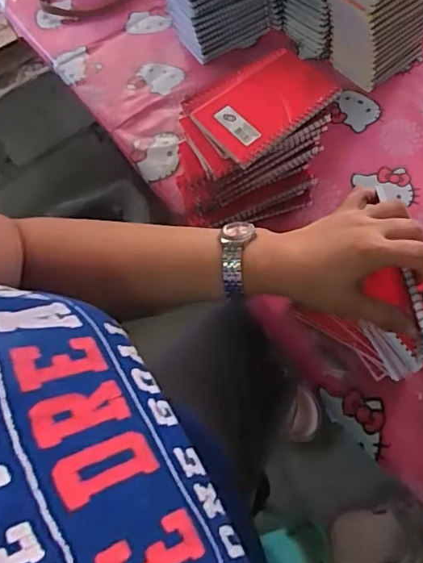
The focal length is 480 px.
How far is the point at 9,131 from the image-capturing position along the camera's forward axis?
1133mm

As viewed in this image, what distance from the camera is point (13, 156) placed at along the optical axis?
1206 mm

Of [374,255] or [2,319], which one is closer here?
[2,319]

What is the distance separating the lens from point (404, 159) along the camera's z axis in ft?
1.970

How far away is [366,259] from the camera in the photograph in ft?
1.182

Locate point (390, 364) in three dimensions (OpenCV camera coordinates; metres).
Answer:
(0.166, 0.073, 0.461)

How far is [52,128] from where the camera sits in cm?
115.6

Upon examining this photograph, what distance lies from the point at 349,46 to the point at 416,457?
0.514m

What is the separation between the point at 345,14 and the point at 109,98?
38.4cm

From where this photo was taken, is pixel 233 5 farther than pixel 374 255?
Yes

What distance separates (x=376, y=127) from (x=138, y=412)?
495 mm

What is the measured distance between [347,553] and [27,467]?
3.278 ft

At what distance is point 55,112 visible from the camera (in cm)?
110.3

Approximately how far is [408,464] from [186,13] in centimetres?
62.5

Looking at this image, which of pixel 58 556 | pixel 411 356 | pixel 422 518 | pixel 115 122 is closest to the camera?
pixel 58 556

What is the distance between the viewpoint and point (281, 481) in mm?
1158

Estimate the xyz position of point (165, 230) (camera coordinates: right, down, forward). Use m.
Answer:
(-0.035, -0.048, 0.431)

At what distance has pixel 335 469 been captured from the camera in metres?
1.130

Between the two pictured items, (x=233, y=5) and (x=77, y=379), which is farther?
(x=233, y=5)

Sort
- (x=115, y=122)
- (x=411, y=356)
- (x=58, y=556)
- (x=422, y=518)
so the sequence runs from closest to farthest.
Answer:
1. (x=58, y=556)
2. (x=411, y=356)
3. (x=115, y=122)
4. (x=422, y=518)

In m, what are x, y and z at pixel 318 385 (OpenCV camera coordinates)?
(0.116, 0.100, 0.543)

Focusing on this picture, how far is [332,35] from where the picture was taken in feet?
2.108

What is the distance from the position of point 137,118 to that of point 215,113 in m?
0.291
